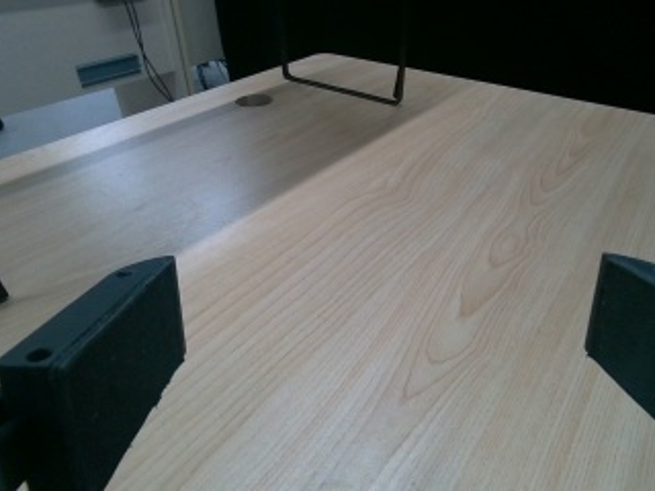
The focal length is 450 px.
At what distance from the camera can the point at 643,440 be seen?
24.8 cm

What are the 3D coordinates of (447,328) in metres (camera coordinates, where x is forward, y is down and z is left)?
(0.325, 0.061, -0.088)

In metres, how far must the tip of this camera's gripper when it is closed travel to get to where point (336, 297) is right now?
0.24

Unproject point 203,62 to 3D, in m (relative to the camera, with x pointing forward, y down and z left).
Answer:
(1.897, -0.777, 0.525)

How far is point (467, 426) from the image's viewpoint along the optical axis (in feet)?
0.85

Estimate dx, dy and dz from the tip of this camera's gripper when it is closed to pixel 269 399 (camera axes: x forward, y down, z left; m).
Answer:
(0.165, 0.089, 0.048)

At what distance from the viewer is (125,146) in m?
0.59

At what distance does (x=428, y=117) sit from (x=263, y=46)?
1.10 m

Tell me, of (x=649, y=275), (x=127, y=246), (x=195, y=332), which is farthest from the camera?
(x=127, y=246)

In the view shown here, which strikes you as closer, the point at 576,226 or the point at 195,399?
the point at 195,399

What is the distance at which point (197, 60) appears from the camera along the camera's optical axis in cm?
187.5

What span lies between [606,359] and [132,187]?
1.656ft

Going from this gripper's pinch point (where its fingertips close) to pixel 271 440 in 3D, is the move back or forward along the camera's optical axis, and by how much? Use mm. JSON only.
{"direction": "forward", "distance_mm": 143}

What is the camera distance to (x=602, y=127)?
636 millimetres

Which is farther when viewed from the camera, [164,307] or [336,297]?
[336,297]

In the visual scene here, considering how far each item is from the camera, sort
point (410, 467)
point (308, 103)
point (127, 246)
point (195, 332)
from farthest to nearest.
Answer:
point (308, 103) > point (127, 246) > point (195, 332) > point (410, 467)

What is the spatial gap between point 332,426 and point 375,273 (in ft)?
0.48

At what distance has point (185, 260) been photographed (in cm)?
39.1

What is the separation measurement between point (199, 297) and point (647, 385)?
316 mm

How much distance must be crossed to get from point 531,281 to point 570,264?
1.89 inches

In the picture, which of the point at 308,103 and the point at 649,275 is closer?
the point at 649,275

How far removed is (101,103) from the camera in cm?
229.5

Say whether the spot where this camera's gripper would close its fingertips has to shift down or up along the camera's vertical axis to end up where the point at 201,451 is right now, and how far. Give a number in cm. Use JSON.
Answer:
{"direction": "down", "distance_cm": 10.8}

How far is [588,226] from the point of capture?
1.416ft

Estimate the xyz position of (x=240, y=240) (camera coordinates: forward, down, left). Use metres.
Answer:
(0.417, -0.005, 0.081)

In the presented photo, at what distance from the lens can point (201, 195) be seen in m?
0.48

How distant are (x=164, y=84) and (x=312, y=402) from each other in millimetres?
1839
